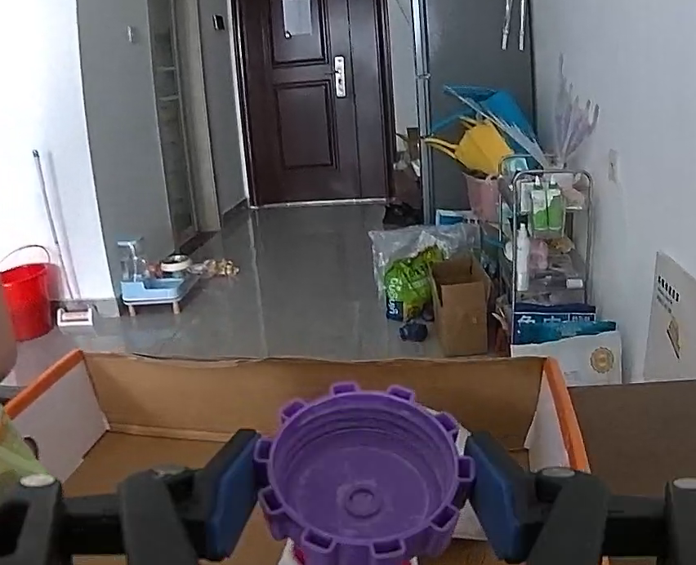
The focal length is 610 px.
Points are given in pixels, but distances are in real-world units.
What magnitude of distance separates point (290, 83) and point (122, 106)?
1856 millimetres

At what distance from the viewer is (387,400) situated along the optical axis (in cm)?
14.4

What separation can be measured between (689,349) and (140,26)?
2.974 metres

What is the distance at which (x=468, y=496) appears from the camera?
0.407 ft

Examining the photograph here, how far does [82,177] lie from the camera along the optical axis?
251.3 cm

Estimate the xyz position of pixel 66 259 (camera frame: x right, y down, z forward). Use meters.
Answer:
(-1.327, -0.116, 2.655)

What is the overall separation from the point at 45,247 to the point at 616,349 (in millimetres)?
2470

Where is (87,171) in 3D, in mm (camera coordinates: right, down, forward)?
(-1159, -499, 2500)

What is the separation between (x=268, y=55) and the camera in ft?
14.180

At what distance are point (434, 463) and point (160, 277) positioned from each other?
282.4cm

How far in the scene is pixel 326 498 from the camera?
12.9cm

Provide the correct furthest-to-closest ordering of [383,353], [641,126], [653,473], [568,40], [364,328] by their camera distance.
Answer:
[364,328] → [383,353] → [568,40] → [641,126] → [653,473]

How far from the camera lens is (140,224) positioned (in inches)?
118.80

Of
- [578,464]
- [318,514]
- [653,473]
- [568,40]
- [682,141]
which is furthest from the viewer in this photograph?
[568,40]

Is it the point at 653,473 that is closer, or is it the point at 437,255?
the point at 653,473

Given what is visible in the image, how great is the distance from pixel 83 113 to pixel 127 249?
691 mm

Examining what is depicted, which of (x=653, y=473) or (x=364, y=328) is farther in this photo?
(x=364, y=328)

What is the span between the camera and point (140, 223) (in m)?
3.019

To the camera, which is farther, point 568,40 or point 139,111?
point 139,111

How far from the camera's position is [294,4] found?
13.687 feet

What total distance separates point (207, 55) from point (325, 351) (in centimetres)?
249.6

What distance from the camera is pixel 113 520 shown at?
0.089m

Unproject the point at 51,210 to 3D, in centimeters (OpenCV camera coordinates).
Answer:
(-137.6, -34.1, 257.3)
